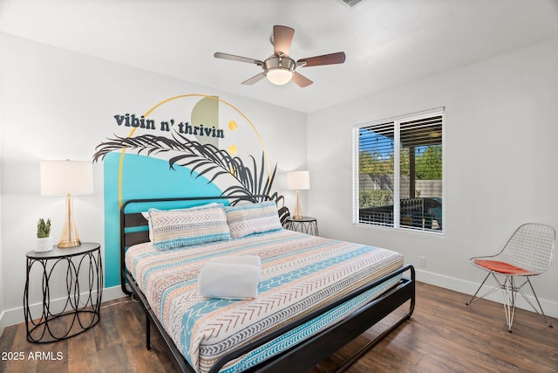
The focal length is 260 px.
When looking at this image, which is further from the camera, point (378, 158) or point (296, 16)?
point (378, 158)

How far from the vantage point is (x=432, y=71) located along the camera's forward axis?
308cm

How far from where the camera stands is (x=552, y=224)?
2.45 m

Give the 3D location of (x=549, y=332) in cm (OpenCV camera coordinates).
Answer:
(227, 122, 217)

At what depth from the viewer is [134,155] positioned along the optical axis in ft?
9.70

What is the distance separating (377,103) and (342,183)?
133 cm

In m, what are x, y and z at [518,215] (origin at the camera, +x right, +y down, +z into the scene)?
(2.44, 0.29, 2.64)

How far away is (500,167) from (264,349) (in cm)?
299

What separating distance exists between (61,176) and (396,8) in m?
3.05

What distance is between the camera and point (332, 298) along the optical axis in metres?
1.71

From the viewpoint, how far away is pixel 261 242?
2.80m

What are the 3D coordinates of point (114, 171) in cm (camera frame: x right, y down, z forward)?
(-179, -16, 282)

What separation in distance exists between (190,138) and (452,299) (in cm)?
361

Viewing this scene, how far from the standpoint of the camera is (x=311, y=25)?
85.6 inches

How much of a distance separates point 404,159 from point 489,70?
1.30 meters

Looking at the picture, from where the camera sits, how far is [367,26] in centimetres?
221

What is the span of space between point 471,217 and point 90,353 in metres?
3.84

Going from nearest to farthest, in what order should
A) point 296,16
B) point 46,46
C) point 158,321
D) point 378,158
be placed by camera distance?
point 158,321, point 296,16, point 46,46, point 378,158

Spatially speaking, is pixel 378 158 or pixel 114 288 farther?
pixel 378 158

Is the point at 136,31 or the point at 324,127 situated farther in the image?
the point at 324,127

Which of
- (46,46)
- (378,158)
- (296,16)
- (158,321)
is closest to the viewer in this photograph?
(158,321)

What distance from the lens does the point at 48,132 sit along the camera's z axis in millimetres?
2484

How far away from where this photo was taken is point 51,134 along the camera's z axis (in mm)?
2496
